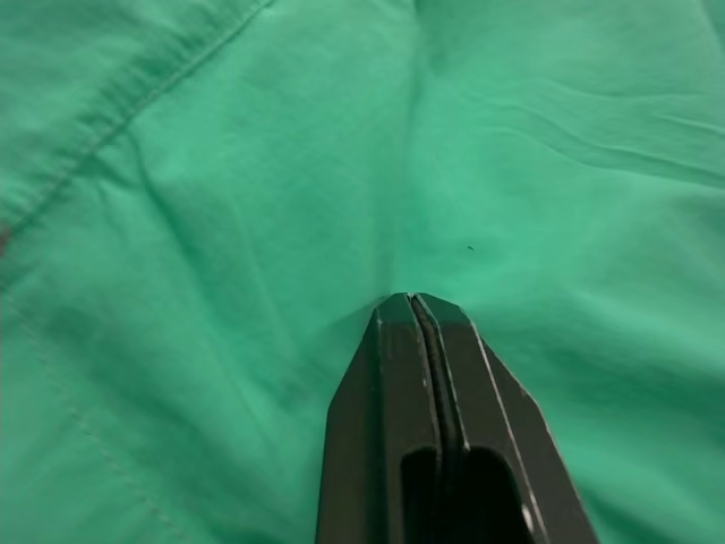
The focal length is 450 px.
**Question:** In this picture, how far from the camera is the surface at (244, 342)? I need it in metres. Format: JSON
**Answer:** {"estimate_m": 0.084}

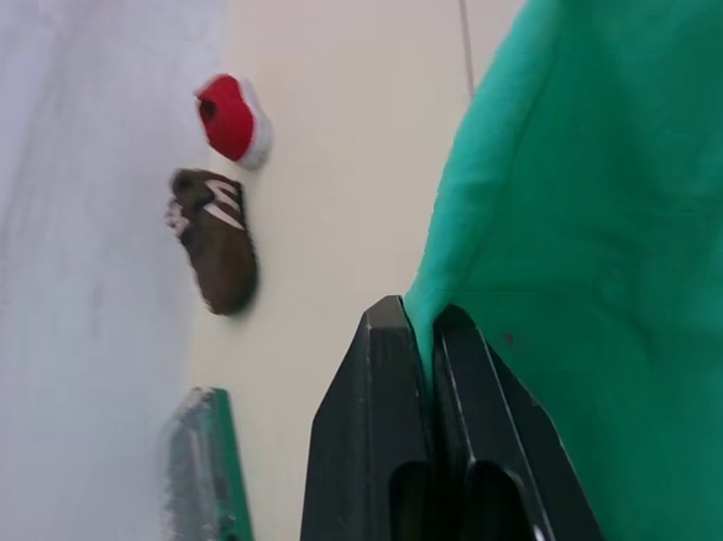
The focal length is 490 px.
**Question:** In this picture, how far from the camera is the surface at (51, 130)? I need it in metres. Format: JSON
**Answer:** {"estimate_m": 0.543}

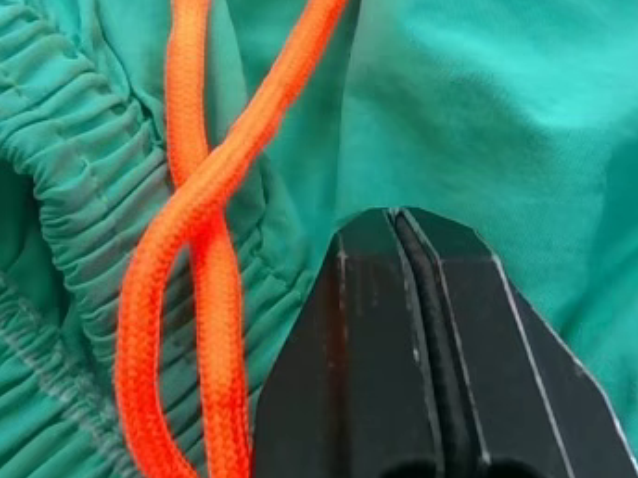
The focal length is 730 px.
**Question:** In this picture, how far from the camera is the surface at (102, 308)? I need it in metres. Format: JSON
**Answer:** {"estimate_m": 0.084}

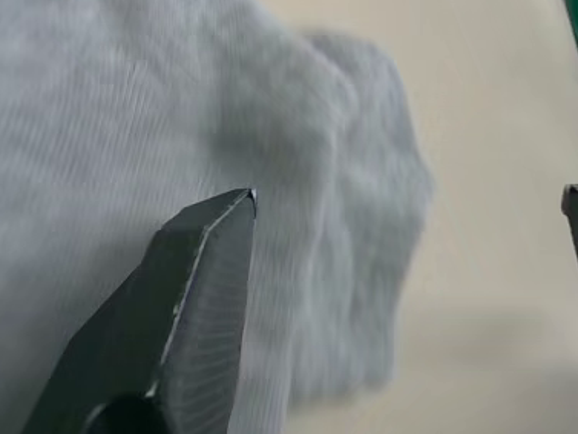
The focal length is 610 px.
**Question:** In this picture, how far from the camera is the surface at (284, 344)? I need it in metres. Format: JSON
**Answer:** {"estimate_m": 0.106}

